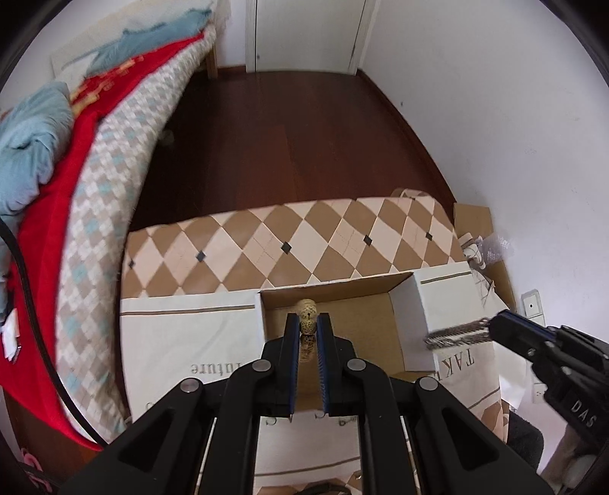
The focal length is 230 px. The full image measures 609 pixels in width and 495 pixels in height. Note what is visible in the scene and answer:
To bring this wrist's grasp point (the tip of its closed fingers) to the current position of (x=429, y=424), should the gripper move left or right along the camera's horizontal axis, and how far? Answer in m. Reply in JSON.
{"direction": "right", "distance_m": 0.036}

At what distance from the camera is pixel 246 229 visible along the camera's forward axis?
324 mm

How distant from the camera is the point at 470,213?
0.681m

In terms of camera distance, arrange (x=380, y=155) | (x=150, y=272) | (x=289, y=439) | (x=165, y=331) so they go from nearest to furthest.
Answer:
(x=289, y=439)
(x=165, y=331)
(x=150, y=272)
(x=380, y=155)

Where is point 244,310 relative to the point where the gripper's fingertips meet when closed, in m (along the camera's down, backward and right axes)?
(0.031, -0.150, -0.077)

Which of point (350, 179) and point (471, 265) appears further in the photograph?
point (350, 179)

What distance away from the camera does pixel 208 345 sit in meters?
0.256

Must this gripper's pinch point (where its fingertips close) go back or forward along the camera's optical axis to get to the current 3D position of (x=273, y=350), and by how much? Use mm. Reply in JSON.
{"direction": "back", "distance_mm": 36}

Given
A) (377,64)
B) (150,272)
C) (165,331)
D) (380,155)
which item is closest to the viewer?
(165,331)

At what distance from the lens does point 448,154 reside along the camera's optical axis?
91.0cm

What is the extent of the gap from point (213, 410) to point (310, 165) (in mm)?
1055

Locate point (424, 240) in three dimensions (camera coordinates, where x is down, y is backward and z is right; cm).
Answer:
(-3.0, -35.6, 19.7)

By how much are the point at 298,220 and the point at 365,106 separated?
1457mm

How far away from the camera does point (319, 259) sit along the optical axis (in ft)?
1.051

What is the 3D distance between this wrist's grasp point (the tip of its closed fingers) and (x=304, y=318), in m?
0.006

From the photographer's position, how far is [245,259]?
308 millimetres

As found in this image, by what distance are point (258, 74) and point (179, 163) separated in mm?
1129

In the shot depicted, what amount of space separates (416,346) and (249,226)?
273mm

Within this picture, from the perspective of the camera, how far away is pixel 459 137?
31.64 inches

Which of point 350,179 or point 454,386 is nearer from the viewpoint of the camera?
point 454,386

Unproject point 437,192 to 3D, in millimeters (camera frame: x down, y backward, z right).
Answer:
(-340, -1039, 677)

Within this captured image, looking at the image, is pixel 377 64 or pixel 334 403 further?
pixel 377 64

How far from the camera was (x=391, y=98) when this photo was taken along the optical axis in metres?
1.252

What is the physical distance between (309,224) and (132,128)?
0.530 m

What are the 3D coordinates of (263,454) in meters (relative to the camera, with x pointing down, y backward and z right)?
(0.240, -0.206, -0.052)

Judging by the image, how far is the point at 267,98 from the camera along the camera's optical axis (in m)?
1.240

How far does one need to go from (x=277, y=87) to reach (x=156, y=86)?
1092mm
